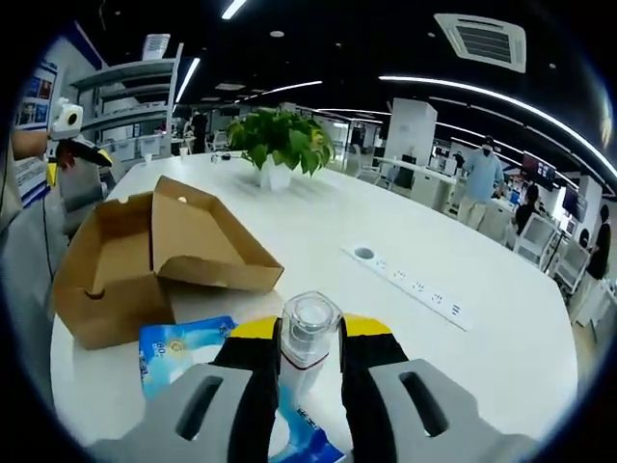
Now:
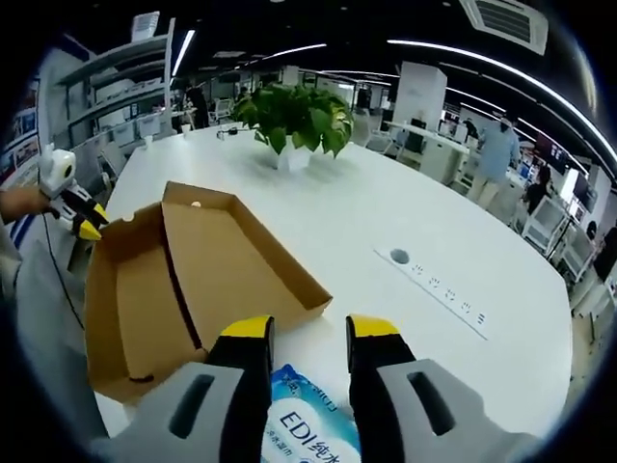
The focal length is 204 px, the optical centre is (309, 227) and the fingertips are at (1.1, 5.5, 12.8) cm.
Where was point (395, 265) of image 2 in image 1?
[359, 260]
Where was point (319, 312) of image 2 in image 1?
[274, 282]
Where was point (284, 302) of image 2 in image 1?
[244, 272]
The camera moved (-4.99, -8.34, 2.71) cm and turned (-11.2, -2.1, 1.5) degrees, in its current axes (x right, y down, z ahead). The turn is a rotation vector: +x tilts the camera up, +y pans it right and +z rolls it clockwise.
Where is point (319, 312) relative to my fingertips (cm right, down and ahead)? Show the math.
Same point in image 1: (274, 282)
Lens distortion: small
Without the rotation = (274, 282) rotated by (11.2, 2.1, -1.5) degrees = (284, 241)
Disparity in y = 241 - 312 = -71 px
Pixels from centre = 241 - 227 = 14 px
Depth = (focal length * move down - pixels from centre * move ahead) / disparity = (204 * (-8.34) - 14 * 2.71) / (-71) = (-1701.36 - 37.94) / (-71) = -1739.3 / (-71) = 24.5 cm
Right of the camera ~ 1.3 cm
Down from the camera ~ 10.9 cm
Offset = (right, down, depth) - fingertips = (1.3, 10.9, 24.5) - (1.1, 5.5, 12.8) = (0.2, 5.4, 11.7) cm
Between the fingers? no
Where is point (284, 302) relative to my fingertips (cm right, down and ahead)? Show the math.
Same point in image 1: (244, 272)
Lens distortion: small
Without the rotation = (244, 272) rotated by (11.2, 2.1, -1.5) degrees = (254, 233)
Disparity in y = 233 - 302 = -69 px
Pixels from centre = 233 - 227 = 6 px
Depth = (focal length * move down - pixels from centre * move ahead) / disparity = (204 * (-8.34) - 6 * 2.71) / (-69) = (-1701.36 - 16.26) / (-69) = -1717.62 / (-69) = 24.9 cm
Right of the camera ~ -3.2 cm
Down from the camera ~ 9.6 cm
Offset = (right, down, depth) - fingertips = (-3.2, 9.6, 24.9) - (1.1, 5.5, 12.8) = (-4.3, 4.1, 12.1) cm
Between the fingers? no
